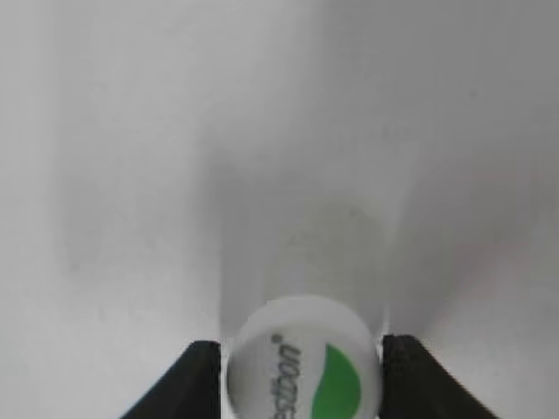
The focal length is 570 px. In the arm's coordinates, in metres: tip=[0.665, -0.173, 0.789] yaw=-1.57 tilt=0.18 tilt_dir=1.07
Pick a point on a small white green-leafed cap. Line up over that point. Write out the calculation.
Small white green-leafed cap: at (302, 391)
Where the gripper would land: (301, 381)
Offset right in the picture ≈ 0.002 m
Offset up in the picture ≈ 0.004 m
Picture right, in the arm's axes = (cos(yaw), sin(yaw)) = (cos(-1.57), sin(-1.57)) = (0.001, -1.000)
Picture up, in the arm's axes = (-sin(yaw), cos(yaw)) = (1.000, 0.001)
Move = offset right × picture right + offset up × picture up = 0.002 × (0.001, -1.000) + 0.004 × (1.000, 0.001) = (0.004, -0.002) m
New position = tip + move = (0.665, -0.173) + (0.004, -0.002) = (0.669, -0.175) m
Length of the move = √(0.004² + (-0.002)²) = 0.004 m
Lined up before the move (within 0.02 m)? 0.004 < 0.02, so yes
